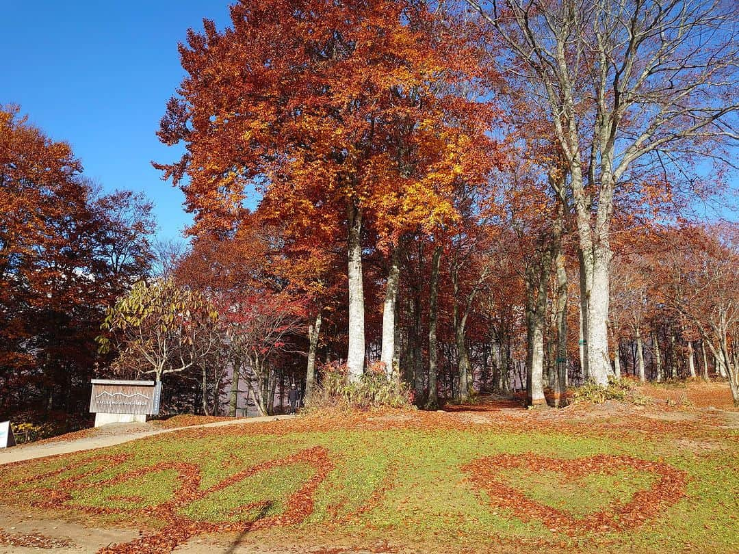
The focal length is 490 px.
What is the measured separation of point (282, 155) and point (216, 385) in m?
15.9

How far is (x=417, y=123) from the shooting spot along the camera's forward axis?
15.2 metres

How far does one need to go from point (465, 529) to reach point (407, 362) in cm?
2105

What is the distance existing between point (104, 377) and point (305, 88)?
19.1 meters

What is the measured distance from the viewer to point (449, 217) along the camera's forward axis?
517 inches

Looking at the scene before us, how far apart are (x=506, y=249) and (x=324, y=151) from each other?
41.5ft

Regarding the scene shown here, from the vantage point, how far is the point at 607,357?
11.9m

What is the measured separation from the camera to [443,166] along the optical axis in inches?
532

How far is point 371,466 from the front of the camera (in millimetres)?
8203

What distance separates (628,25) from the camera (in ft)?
40.1

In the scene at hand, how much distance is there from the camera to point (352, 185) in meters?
14.5

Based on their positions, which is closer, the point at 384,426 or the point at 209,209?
the point at 384,426

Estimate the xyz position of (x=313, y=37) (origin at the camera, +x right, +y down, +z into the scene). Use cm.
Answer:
(-156, -662, 1354)

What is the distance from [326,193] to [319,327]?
9.66 metres

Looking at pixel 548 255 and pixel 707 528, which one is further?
pixel 548 255

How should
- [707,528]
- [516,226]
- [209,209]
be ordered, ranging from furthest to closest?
[516,226] → [209,209] → [707,528]

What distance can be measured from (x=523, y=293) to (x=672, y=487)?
2775 cm

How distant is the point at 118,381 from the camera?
1627 centimetres

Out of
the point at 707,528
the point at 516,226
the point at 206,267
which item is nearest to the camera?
the point at 707,528

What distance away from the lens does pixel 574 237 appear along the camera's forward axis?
14.2 metres

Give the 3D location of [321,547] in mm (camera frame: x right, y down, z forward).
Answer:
(-554, 3106, 5625)

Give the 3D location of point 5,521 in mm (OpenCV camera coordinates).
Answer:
(-5247, 3523, 7059)

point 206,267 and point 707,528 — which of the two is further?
point 206,267
